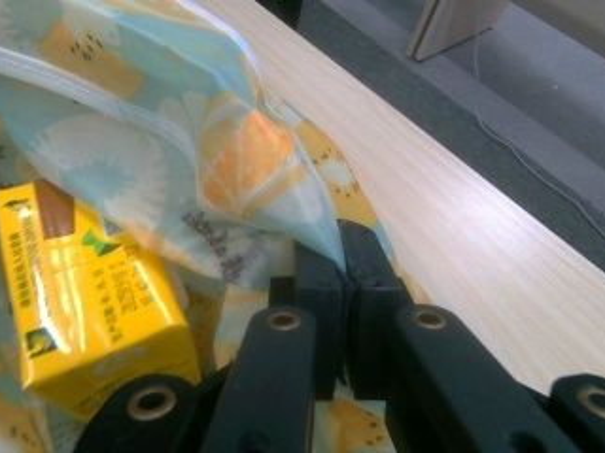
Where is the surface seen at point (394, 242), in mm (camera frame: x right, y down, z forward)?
(60, 10, 271)

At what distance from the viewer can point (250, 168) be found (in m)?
0.088

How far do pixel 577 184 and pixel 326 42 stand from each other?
958 millimetres

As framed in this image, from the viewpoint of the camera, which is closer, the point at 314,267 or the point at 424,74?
the point at 314,267

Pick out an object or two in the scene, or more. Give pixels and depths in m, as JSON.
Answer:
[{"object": "carton", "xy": [91, 284], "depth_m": 0.110}]

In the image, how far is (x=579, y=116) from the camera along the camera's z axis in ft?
4.866

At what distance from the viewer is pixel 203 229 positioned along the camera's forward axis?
9.4 centimetres

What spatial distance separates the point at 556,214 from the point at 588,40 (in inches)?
18.67

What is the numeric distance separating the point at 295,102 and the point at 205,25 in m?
0.249

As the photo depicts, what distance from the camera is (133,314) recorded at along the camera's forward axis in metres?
0.107

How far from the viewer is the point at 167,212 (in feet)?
0.309

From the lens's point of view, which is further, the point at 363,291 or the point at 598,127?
the point at 598,127

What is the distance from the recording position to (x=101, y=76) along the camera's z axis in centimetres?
8.6

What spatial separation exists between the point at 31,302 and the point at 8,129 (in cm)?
4.4

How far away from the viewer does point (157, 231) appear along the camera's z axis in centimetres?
9.4

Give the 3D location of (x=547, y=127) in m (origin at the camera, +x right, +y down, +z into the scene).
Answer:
(0.834, -0.339, 1.414)

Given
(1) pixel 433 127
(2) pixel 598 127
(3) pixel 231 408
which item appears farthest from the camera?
(2) pixel 598 127

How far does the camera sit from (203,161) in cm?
9.0
